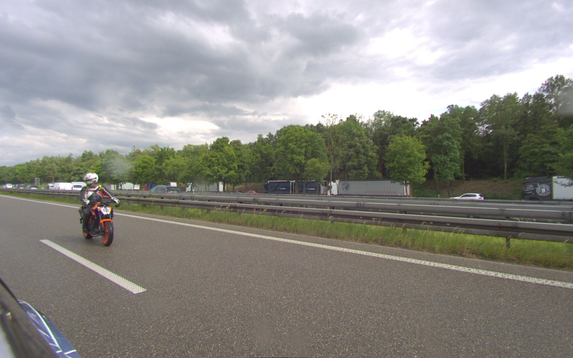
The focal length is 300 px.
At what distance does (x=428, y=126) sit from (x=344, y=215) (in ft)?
196

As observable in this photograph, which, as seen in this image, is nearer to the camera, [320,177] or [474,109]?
[320,177]

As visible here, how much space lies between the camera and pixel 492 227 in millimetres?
5734

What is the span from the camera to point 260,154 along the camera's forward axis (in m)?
56.9

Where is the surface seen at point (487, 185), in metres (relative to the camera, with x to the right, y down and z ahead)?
(39.86, 1.42, 57.68)

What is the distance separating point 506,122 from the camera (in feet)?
179

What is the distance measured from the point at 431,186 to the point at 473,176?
52.2 ft

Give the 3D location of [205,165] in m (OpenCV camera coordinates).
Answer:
(-15.24, -2.41, 59.29)

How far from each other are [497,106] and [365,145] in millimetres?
24749

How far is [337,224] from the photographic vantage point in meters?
7.97

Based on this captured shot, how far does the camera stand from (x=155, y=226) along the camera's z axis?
9929 mm

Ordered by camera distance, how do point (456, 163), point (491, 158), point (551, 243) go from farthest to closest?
1. point (491, 158)
2. point (456, 163)
3. point (551, 243)

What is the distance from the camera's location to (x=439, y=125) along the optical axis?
186 feet

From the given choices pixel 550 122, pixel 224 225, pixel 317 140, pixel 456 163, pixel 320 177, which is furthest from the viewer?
pixel 550 122

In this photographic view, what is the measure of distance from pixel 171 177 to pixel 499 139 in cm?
7818

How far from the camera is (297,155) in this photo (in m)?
47.4

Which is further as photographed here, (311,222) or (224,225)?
(224,225)

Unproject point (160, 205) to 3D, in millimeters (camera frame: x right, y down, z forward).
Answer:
(-6424, 1444, 15742)

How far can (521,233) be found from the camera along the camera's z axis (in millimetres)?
5391

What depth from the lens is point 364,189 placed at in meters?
57.4

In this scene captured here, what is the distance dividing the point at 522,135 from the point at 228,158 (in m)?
60.1

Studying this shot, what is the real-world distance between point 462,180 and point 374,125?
2442cm

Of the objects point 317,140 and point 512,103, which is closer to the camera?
point 317,140
